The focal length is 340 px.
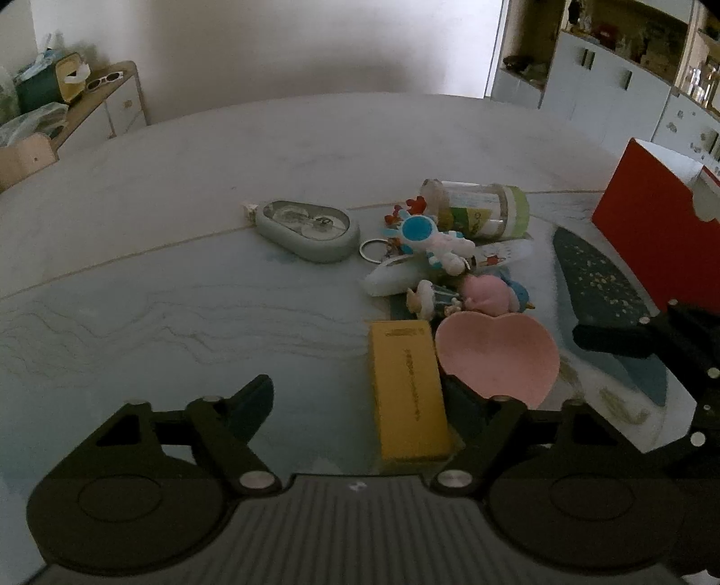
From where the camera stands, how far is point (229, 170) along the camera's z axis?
28.8 centimetres

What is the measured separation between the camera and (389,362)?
13.5 centimetres

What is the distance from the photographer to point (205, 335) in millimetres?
182

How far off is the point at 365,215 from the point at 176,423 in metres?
0.22

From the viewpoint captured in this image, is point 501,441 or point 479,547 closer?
point 479,547

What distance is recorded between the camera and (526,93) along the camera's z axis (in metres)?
2.02

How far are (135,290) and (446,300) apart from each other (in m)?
0.21

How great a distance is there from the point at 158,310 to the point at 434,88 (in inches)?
48.93

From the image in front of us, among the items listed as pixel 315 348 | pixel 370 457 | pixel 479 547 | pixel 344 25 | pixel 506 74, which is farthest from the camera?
pixel 506 74

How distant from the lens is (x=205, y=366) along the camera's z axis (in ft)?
0.56

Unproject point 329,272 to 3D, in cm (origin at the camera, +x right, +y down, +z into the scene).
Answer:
(-2.0, -2.2, 22.1)

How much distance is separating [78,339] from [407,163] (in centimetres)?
33.9

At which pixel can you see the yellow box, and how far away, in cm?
[407,387], 12.8 cm

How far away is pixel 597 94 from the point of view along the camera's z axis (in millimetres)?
1374

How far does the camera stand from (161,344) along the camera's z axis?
17.3 cm

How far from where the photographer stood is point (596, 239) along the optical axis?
0.27 metres

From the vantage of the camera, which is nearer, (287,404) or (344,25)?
(287,404)

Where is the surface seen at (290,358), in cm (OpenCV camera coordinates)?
(-3.8, 2.9, 18.0)
